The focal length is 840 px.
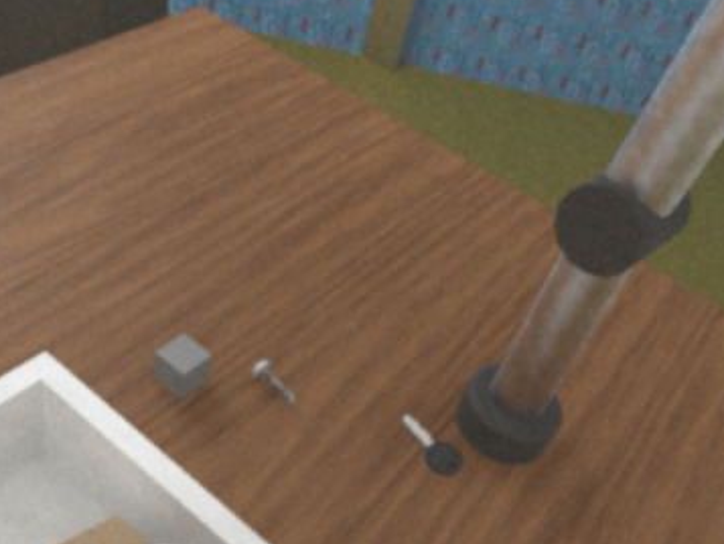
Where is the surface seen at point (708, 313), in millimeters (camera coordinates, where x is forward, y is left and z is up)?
(771, -315, -39)

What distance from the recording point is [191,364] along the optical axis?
0.551 m

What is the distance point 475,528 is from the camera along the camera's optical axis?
53.9 centimetres

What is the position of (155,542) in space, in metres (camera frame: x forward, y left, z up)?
(0.461, 0.115, -0.151)

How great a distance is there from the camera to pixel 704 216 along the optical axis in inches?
104.87

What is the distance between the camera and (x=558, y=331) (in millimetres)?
517

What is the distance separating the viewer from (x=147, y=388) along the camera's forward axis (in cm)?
56.0

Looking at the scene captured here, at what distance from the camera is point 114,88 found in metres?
0.810

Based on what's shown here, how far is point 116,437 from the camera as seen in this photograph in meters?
0.439

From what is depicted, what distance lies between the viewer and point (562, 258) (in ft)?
1.645

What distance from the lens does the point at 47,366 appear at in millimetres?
462
